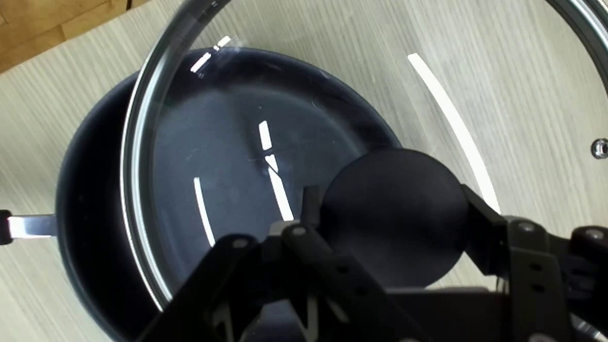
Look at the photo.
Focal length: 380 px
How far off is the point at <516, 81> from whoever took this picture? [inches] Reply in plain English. 12.3 inches or so.
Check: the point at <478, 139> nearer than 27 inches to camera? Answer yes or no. yes
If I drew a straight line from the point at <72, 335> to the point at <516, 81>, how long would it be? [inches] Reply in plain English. ~18.3 inches
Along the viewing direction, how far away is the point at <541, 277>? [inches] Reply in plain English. The point at <541, 277> sits about 3.6 inches away.
